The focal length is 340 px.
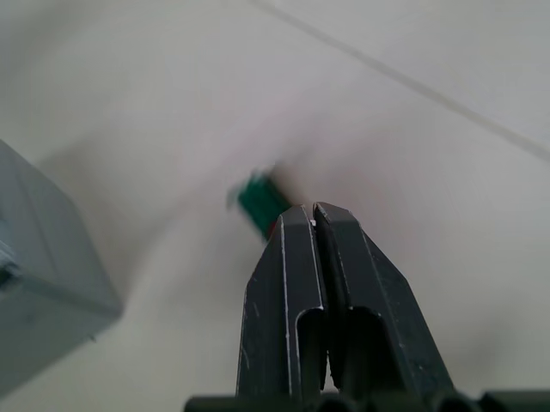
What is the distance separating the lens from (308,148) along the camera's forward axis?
0.174m

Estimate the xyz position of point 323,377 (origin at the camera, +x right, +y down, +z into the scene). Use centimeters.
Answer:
(1.0, 3.4, 6.6)

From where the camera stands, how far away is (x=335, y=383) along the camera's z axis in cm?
6.9

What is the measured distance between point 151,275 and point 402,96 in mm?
166

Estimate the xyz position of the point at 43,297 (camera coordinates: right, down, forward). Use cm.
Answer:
(-7.5, 3.0, 10.7)

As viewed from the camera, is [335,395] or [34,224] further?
[34,224]

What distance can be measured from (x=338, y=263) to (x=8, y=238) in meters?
0.098

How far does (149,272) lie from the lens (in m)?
0.153

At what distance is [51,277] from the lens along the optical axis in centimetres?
10.9

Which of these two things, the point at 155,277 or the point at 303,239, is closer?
the point at 303,239

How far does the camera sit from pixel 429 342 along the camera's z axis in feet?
0.188

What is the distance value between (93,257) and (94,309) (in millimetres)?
33

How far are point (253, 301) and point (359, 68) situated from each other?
7.34 inches

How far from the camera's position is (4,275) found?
0.092m

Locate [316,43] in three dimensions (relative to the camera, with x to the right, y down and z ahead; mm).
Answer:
(27, -106, 221)

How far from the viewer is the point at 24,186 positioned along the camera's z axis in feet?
0.443

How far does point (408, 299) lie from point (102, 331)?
0.449 ft

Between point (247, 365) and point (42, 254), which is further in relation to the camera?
point (42, 254)

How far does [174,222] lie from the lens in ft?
0.528

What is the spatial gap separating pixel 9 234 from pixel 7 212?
12 millimetres

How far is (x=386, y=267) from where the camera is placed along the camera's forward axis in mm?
68
